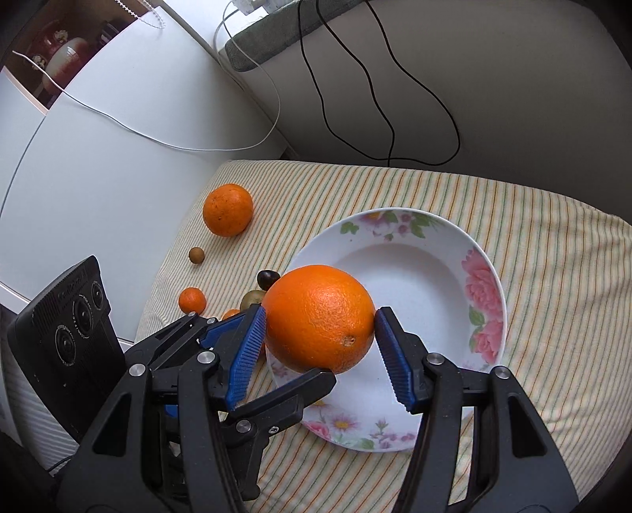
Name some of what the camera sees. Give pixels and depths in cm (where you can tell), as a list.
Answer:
- cloth [553,316]
- mandarin [192,301]: 28.1 cm
- brown fruit [196,255]: 33.5 cm

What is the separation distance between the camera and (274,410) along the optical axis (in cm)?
8.8

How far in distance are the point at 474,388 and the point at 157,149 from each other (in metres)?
0.527

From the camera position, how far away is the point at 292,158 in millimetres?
604

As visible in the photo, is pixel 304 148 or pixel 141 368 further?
pixel 304 148

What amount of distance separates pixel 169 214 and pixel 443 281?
478mm

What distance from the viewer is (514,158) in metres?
0.275

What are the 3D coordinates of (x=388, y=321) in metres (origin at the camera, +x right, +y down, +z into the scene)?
(0.032, 0.033, 0.103)

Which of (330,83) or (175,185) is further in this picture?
(175,185)

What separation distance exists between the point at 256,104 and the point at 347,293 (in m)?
0.541

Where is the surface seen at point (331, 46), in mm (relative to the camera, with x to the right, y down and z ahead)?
(21, -289, 255)

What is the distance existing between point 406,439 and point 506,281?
0.435ft

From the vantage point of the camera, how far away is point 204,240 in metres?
0.367

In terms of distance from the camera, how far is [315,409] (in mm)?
149

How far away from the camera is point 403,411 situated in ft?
0.420

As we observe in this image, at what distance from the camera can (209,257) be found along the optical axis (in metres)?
0.338

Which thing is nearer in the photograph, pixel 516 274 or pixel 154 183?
pixel 516 274

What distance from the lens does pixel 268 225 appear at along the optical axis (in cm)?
29.4
